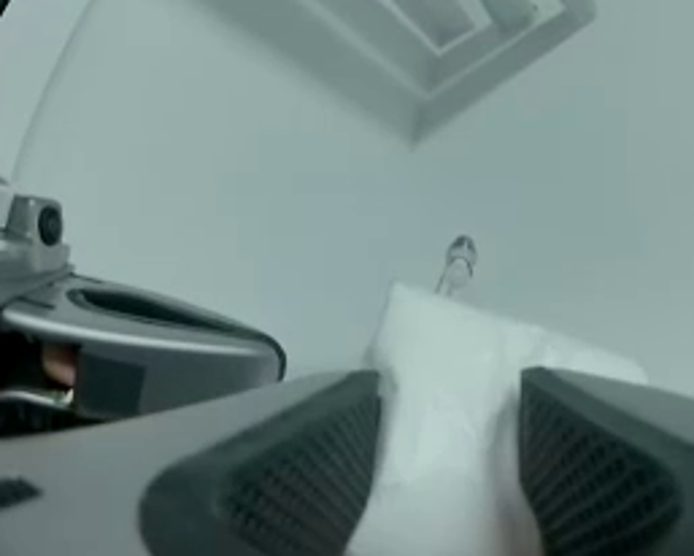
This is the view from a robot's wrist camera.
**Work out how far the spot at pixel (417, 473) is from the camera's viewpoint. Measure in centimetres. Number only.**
12.0

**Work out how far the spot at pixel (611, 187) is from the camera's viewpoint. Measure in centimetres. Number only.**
80.1

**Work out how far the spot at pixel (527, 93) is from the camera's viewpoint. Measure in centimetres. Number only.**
96.5

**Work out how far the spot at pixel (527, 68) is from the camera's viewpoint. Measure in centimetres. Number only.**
96.9

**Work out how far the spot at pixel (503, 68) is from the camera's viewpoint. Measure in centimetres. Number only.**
102.2

